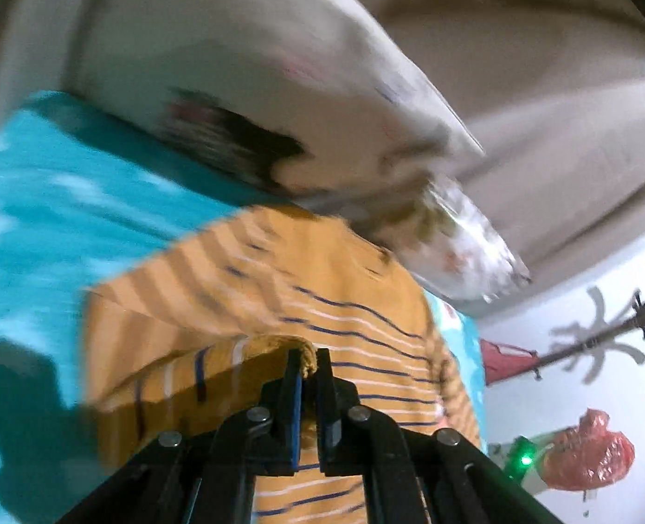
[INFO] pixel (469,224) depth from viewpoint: 18in
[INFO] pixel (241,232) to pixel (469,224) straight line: 15in
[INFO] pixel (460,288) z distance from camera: 24in
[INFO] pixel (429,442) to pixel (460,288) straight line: 25in
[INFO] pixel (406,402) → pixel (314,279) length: 9in
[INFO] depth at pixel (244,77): 7in
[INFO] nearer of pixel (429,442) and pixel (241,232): pixel (429,442)
